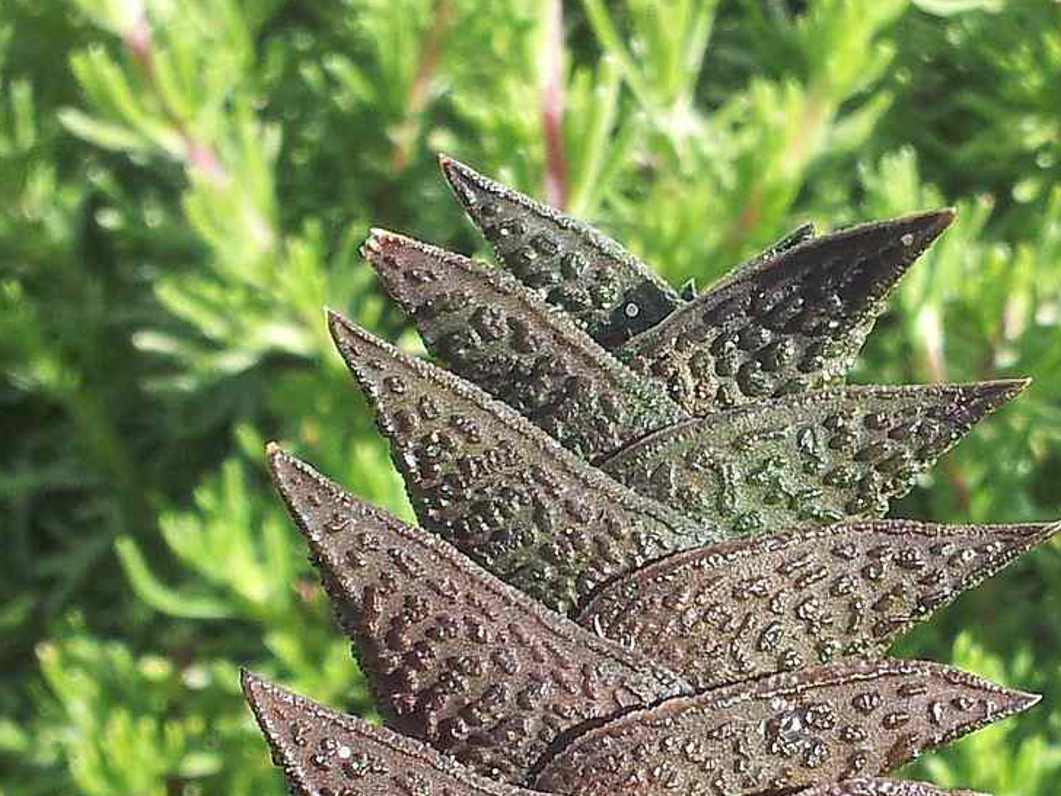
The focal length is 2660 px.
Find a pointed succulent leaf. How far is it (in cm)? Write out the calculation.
Location: (776, 736)
Edge pixels: (529, 780), (1036, 696)
Span in the image = √((1036 - 529)² + (780 - 696)²) = 514 px
True span ≈ 3.0 cm
Depth = focal length · true span / span in the image = 2660 · 3.0 / 514 = 15.5 cm
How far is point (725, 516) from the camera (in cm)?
16.0
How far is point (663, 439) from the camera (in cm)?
15.9
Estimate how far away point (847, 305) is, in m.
0.161
